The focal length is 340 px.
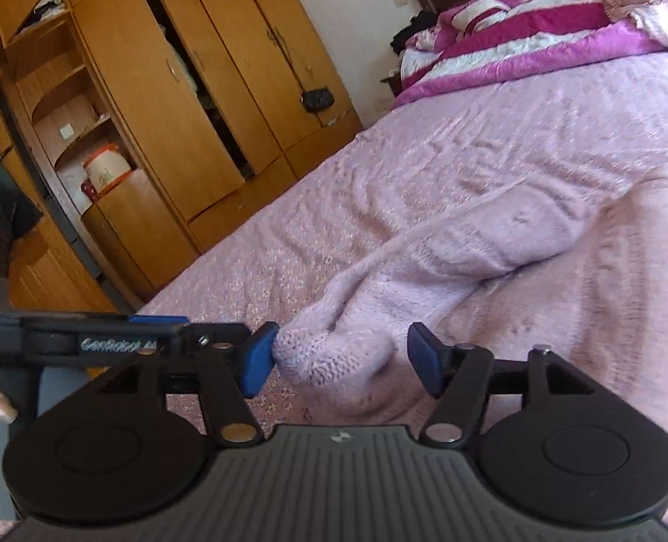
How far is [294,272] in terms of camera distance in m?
0.431

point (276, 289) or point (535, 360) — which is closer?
point (535, 360)

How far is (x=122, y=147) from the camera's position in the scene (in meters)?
1.640

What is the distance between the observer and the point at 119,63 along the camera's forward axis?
4.295 feet

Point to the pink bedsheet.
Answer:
(505,134)

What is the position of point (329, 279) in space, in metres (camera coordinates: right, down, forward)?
(-0.005, 0.009, 0.377)

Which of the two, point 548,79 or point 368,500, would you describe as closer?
point 368,500

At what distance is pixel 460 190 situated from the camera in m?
0.410

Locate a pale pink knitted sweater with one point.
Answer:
(552, 274)

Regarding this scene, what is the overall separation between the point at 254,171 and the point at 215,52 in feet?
2.650

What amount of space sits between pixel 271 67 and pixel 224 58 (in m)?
0.371

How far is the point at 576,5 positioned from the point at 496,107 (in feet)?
2.983

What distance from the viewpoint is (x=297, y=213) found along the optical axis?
643mm

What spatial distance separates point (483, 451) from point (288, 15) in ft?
9.072

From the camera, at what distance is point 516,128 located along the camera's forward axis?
50.4cm

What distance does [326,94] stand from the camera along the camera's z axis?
7.522 ft

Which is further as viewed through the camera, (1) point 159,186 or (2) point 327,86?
(2) point 327,86

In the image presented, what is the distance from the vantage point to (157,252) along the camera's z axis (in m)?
1.872

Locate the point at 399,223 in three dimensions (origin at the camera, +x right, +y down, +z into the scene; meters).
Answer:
(0.076, -0.055, 0.398)
